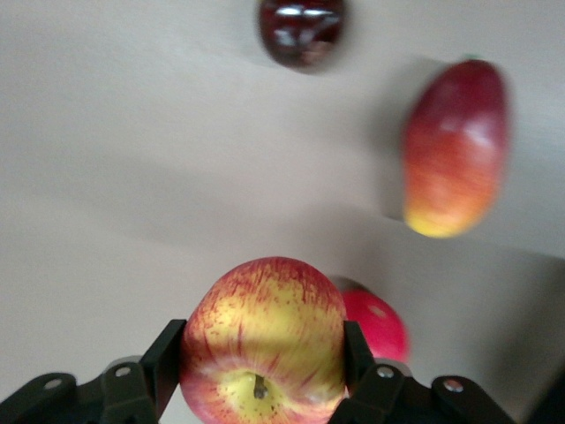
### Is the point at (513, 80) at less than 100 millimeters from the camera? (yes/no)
no

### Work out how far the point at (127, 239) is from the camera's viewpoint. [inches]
approx. 13.2 inches

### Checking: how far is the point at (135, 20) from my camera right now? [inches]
approx. 10.6 inches

